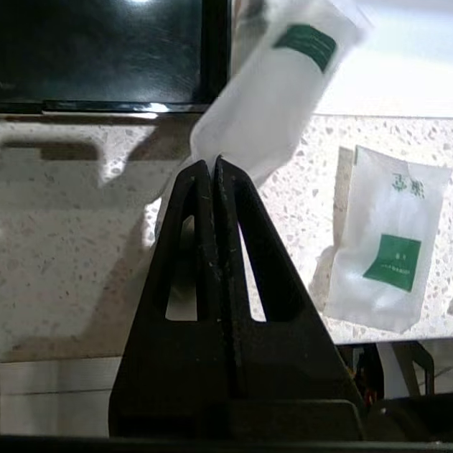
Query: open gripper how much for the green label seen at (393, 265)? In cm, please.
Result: Approximately 2.2 centimetres.
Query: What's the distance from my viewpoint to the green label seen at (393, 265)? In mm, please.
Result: Approximately 248 millimetres.
